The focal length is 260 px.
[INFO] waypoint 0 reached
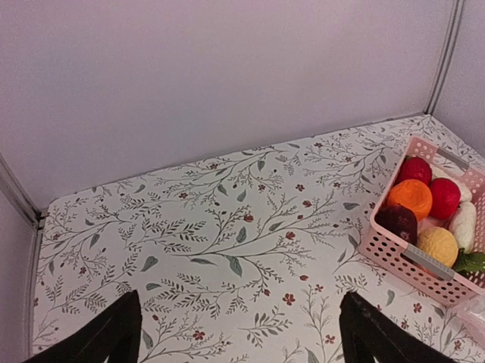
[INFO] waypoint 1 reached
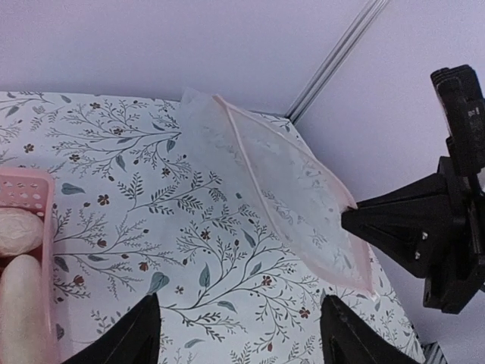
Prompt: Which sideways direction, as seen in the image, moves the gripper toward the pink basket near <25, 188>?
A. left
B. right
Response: A

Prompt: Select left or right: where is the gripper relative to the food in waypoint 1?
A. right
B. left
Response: A

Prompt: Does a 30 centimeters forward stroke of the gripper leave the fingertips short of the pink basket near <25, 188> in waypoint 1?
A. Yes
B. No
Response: B

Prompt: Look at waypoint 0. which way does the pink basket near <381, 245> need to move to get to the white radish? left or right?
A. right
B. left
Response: A

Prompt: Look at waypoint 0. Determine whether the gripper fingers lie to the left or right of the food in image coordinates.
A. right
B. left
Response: B

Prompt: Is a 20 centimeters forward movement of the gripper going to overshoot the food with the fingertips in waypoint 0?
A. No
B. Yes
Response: A

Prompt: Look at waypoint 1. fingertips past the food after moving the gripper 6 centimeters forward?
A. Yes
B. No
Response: B

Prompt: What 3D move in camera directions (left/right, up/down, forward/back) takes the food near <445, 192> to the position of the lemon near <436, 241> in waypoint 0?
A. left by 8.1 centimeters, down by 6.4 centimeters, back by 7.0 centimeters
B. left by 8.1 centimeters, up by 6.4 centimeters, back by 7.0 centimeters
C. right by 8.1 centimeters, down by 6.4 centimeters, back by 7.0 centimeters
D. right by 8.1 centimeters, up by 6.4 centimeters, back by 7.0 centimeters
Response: A

